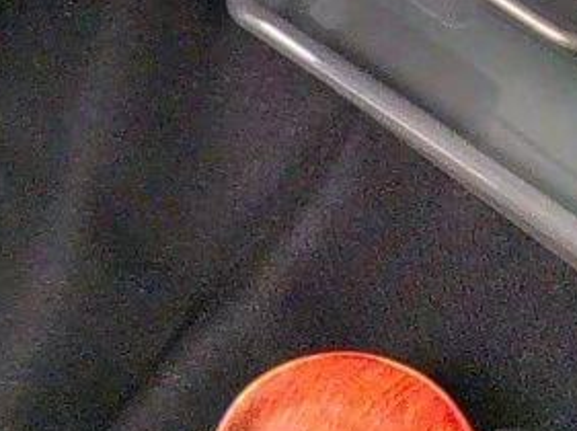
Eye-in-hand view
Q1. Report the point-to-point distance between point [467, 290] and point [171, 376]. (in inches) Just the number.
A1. 3.1

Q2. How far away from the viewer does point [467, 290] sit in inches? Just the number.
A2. 8.2

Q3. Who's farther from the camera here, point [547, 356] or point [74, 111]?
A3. point [74, 111]

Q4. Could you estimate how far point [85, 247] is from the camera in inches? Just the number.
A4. 8.6

